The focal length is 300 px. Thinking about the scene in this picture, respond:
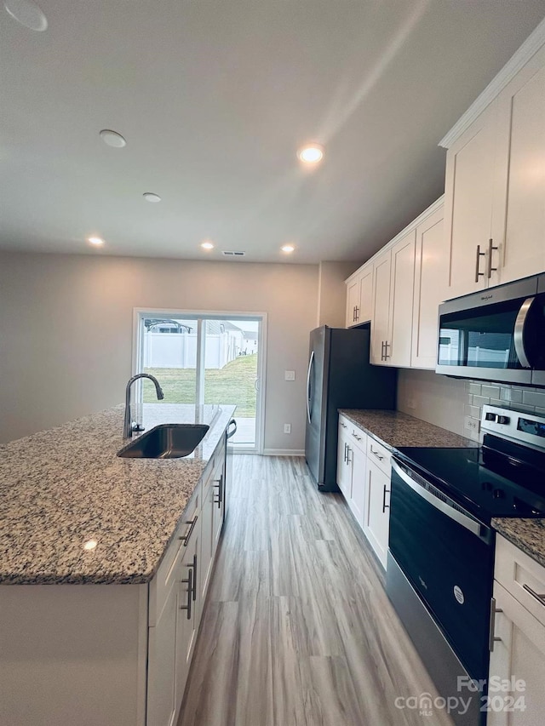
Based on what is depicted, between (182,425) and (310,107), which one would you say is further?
(182,425)

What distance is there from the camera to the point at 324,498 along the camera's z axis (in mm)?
2982

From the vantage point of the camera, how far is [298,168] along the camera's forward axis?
2.02 meters

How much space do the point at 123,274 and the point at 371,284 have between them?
3286 millimetres

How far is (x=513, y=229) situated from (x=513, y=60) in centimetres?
65

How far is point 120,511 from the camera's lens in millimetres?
933

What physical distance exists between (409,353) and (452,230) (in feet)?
2.87

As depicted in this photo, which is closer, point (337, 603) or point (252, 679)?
point (252, 679)

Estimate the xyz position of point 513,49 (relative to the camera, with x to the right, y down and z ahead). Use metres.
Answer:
(0.96, -1.25, 1.20)

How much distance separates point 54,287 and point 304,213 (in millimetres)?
3584

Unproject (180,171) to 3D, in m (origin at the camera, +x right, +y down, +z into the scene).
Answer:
(-0.65, -1.36, 2.13)

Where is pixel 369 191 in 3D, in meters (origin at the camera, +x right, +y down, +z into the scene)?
(0.74, -1.31, 2.28)

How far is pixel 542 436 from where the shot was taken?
1344mm

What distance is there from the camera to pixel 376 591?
1799mm

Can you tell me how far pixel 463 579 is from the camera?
1104 millimetres

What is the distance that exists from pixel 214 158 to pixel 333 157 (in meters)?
0.77

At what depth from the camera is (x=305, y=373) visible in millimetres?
4184

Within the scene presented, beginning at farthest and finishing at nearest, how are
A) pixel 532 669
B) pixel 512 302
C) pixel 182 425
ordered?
1. pixel 182 425
2. pixel 512 302
3. pixel 532 669

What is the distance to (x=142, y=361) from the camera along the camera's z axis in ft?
13.9

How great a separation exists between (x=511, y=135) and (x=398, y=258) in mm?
1163

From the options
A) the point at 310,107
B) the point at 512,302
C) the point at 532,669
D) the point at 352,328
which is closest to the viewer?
the point at 532,669

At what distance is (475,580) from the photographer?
1.05 m

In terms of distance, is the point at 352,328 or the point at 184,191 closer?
the point at 184,191
